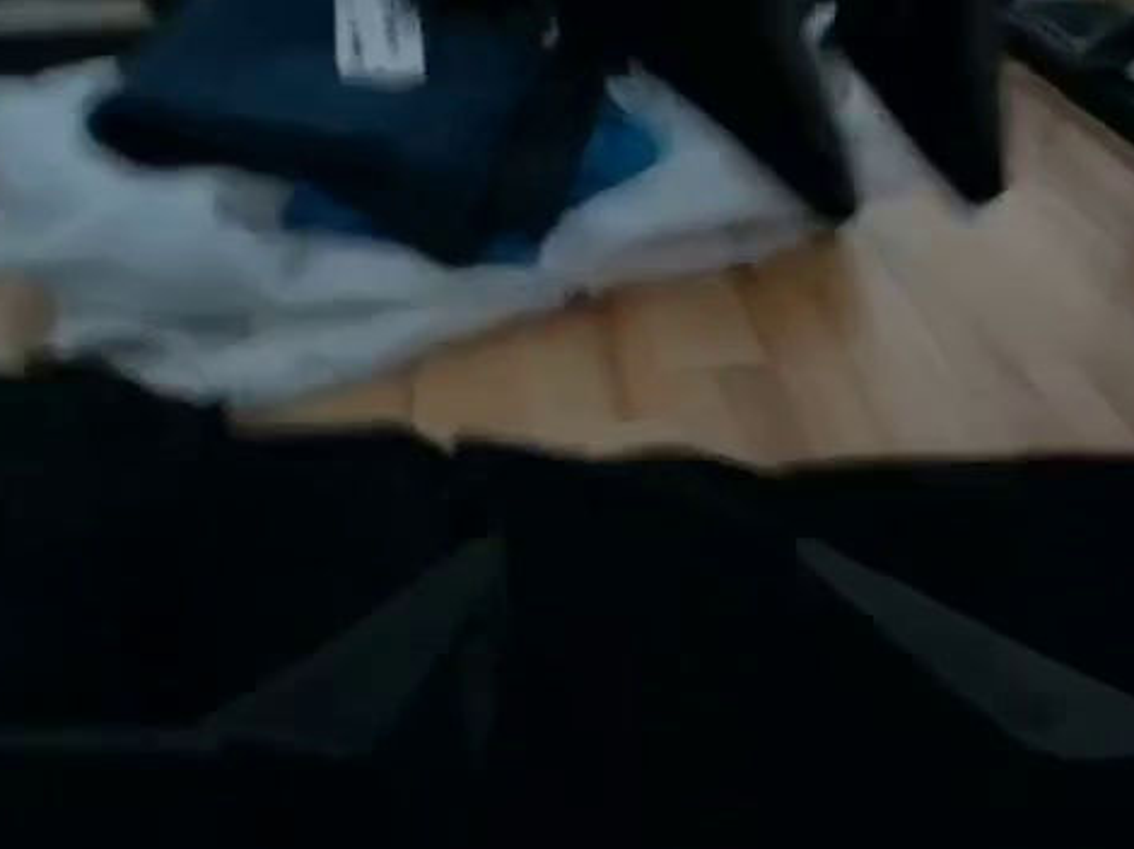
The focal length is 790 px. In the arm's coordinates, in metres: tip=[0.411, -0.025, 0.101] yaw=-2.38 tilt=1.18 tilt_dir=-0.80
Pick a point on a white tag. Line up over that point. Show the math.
White tag: at (367, 37)
Where the gripper would land: (627, 835)
Gap right in the picture ≈ -0.092 m
Gap up in the picture ≈ 0.272 m
Picture right, in the arm's axes = (cos(yaw), sin(yaw)) = (cos(-2.38), sin(-2.38)) = (-0.724, -0.690)
Picture up, in the arm's axes = (-sin(yaw), cos(yaw)) = (0.690, -0.724)
Move = gap right × picture right + gap up × picture up = -0.092 × (-0.724, -0.690) + 0.272 × (0.690, -0.724) = (0.254, -0.133) m
Goal = tip + move = (0.411, -0.025) + (0.254, -0.133) = (0.665, -0.158) m
Distance to move = √(0.254² + (-0.133)²) = 0.287 m
Already lined up (within 0.02 m)? 0.287 ≥ 0.02, so no
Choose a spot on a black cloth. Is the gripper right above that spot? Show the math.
Black cloth: at (186, 637)
Where the gripper would land: (627, 835)
Gap right in the picture ≈ -0.114 m
Gap up in the picture ≈ 0.046 m
Picture right, in the arm's axes = (cos(yaw), sin(yaw)) = (cos(-2.38), sin(-2.38)) = (-0.724, -0.690)
Picture up, in the arm's axes = (-sin(yaw), cos(yaw)) = (0.690, -0.724)
Move = gap right × picture right + gap up × picture up = -0.114 × (-0.724, -0.690) + 0.046 × (0.690, -0.724) = (0.114, 0.045) m
Goal = tip + move = (0.411, -0.025) + (0.114, 0.045) = (0.525, 0.020) m
Distance to move = √(0.114² + 0.045²) = 0.123 m
Lined up (within 0.02 m)? 0.123 ≥ 0.02, so no
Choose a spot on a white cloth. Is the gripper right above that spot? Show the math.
White cloth: at (244, 312)
Where the gripper would land: (627, 835)
Gap right in the picture ≈ -0.126 m
Gap up in the picture ≈ 0.163 m
Picture right, in the arm's axes = (cos(yaw), sin(yaw)) = (cos(-2.38), sin(-2.38)) = (-0.724, -0.690)
Picture up, in the arm's axes = (-sin(yaw), cos(yaw)) = (0.690, -0.724)
Move = gap right × picture right + gap up × picture up = -0.126 × (-0.724, -0.690) + 0.163 × (0.690, -0.724) = (0.204, -0.031) m
Goal = tip + move = (0.411, -0.025) + (0.204, -0.031) = (0.615, -0.056) m
Distance to move = √(0.204² + (-0.031)²) = 0.206 m
Lined up (within 0.02 m)? 0.206 ≥ 0.02, so no
